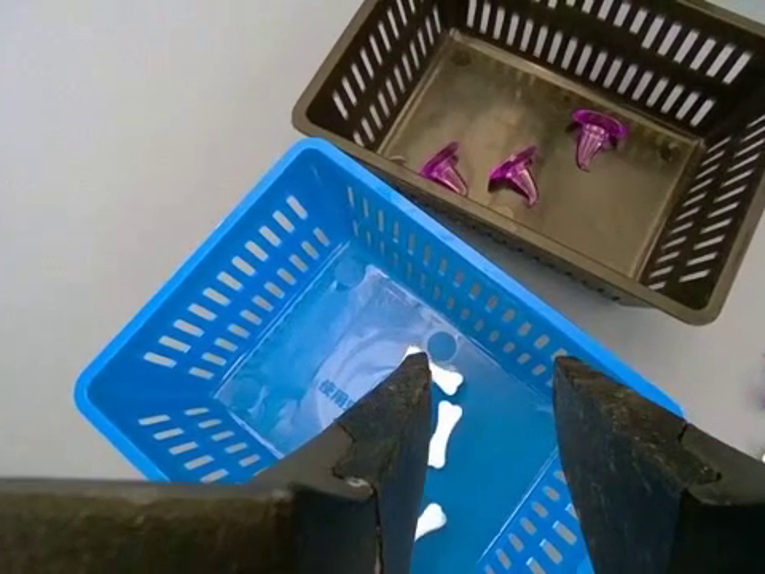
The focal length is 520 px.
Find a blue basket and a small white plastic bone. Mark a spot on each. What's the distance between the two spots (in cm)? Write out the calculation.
Blue basket: at (220, 381), depth ≈ 20.8 cm
Small white plastic bone: at (450, 412), depth ≈ 20.5 cm
Difference in the image plane ≈ 9.3 cm
Depth difference = 20.8 - 20.5 = 0.3 cm
Straight-line distance = √(difference in the image plane² + depth difference²) = √(9.3² + 0.3²) = 9.3 cm
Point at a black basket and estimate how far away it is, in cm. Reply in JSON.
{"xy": [472, 72], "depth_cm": 24.0}
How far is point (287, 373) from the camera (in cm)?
21.1
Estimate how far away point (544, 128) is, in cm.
23.3
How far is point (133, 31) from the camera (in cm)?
25.1
